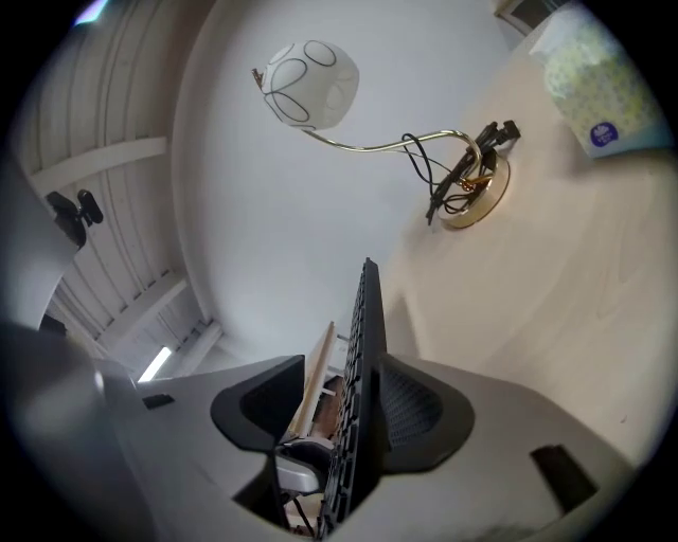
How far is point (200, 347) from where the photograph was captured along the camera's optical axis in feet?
5.927

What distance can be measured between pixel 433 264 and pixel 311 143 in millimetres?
951

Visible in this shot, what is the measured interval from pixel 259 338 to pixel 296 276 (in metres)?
1.603

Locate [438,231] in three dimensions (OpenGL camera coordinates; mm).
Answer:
(193, 77, -289)

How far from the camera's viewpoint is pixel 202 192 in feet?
3.382

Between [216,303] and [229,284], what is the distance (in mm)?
675

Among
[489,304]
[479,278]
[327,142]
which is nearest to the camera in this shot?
[489,304]

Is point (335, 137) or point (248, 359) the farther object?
point (248, 359)

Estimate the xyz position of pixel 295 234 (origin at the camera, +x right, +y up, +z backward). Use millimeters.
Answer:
(-341, 257, -1133)

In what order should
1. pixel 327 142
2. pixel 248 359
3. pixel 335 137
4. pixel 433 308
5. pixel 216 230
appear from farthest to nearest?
pixel 248 359
pixel 216 230
pixel 335 137
pixel 327 142
pixel 433 308

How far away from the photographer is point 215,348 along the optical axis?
2.386 meters

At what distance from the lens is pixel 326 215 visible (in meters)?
1.017

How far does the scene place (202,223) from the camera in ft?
3.984

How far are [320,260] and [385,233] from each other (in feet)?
1.718

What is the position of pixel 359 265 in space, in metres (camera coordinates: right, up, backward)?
(0.135, 0.033, -1.190)

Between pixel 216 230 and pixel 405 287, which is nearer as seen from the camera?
pixel 405 287

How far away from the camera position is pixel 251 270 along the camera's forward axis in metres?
1.422

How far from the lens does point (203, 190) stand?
1019 mm

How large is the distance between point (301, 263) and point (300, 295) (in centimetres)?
38.0

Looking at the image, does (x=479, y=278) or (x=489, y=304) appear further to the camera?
(x=479, y=278)

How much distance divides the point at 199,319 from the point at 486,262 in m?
3.511

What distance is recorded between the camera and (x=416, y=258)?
33.5 centimetres

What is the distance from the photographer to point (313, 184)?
3.014 ft
